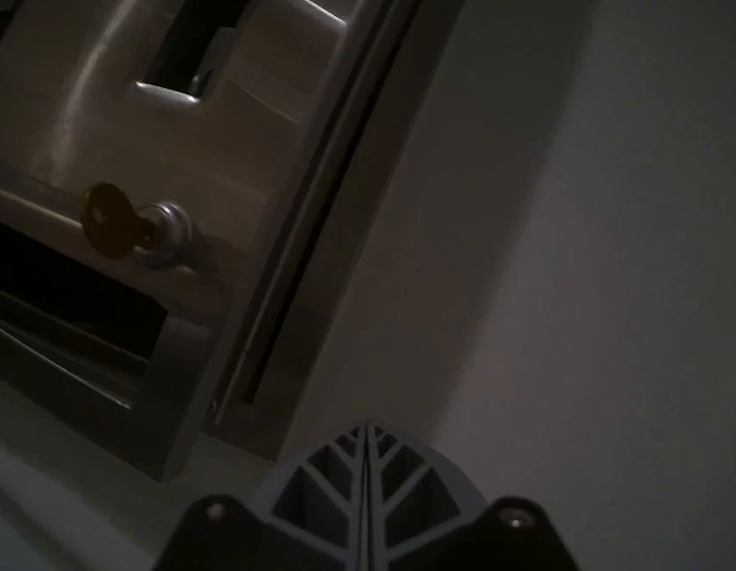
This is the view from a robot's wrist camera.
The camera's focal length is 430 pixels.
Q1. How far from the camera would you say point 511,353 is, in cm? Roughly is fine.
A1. Looks like 23 cm.

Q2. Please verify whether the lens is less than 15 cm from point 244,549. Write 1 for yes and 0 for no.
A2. 1

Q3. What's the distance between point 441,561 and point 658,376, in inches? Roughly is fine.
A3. It comes to 10 in.

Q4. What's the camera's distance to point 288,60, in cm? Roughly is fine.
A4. Around 19 cm.

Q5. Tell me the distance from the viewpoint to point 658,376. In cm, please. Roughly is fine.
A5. I'd say 24 cm.

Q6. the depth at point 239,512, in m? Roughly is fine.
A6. It's roughly 0.07 m from the lens.

